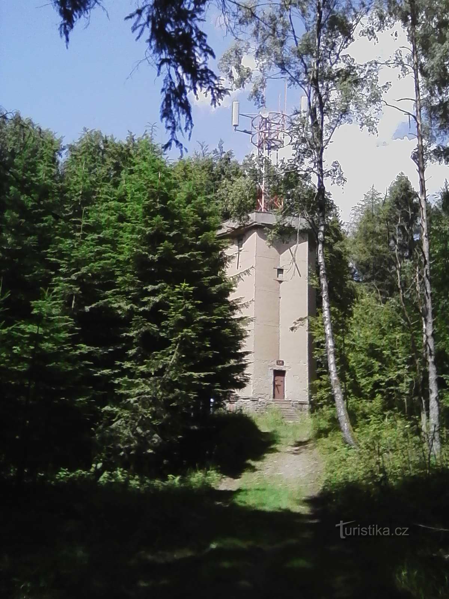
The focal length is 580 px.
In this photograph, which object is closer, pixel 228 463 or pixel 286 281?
pixel 228 463

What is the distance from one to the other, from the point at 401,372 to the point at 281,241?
554 cm

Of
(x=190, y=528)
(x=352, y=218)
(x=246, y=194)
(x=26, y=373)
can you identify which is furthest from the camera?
(x=352, y=218)

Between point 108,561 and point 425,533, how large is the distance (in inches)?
156

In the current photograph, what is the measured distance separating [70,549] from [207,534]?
2076mm

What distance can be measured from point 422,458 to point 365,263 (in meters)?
27.7

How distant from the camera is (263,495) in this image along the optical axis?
12.3m

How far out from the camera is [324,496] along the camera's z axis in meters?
11.5

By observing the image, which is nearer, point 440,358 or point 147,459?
point 147,459

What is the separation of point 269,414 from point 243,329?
6697 mm

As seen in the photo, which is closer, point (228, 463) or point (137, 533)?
point (137, 533)

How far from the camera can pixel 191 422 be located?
1620 centimetres

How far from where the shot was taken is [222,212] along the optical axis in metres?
22.0

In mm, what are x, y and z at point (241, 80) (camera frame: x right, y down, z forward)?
(508, -6533, 17250)

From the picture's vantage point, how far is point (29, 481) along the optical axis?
9609mm

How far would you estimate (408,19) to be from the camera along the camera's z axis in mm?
15945

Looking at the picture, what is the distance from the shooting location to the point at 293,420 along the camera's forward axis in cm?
2462

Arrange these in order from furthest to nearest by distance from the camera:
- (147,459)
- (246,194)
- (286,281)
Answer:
(286,281) → (246,194) → (147,459)

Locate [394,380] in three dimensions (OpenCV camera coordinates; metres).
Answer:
(5.67, 2.71, 19.33)

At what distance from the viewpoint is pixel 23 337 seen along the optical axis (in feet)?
39.6

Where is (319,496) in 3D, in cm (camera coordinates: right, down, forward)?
(195, 404, 1186)

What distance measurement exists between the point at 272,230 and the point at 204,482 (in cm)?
770

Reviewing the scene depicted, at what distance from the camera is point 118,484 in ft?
37.0
